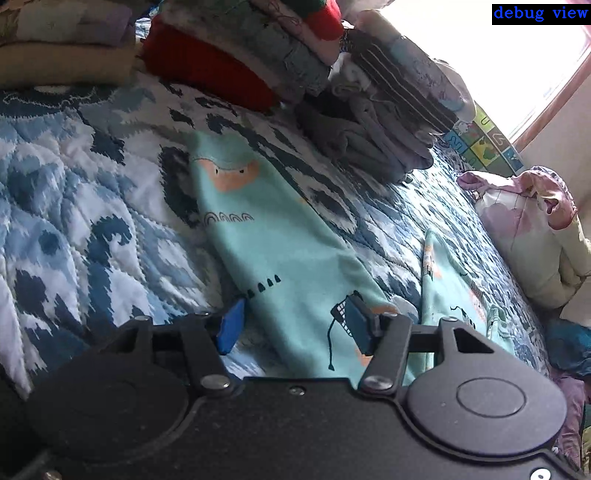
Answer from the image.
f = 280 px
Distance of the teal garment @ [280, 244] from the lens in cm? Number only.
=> 18.8
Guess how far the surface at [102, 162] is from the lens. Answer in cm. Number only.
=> 15.0
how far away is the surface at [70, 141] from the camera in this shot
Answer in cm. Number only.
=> 13.9
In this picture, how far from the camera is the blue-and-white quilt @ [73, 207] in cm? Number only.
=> 12.2
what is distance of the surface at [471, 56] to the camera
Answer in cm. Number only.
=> 117.8
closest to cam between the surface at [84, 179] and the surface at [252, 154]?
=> surface at [84, 179]
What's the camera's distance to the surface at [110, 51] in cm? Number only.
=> 16.8
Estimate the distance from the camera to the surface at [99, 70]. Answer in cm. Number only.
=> 16.9
